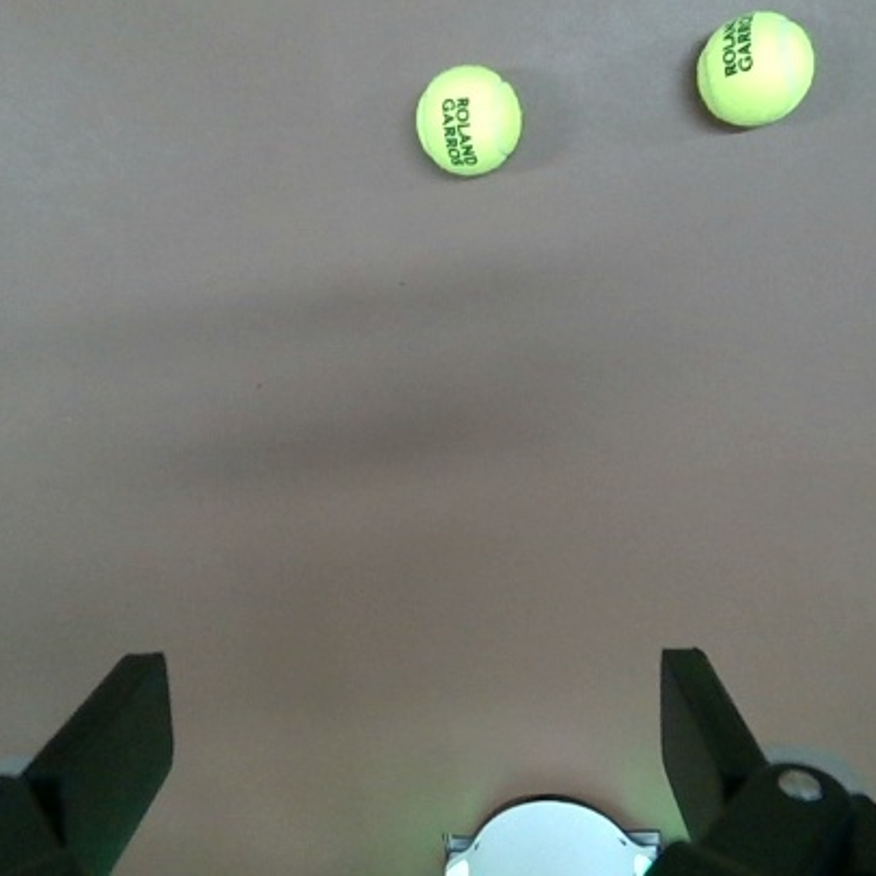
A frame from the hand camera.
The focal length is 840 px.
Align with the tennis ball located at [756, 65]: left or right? right
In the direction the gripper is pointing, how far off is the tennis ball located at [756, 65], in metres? 0.349m
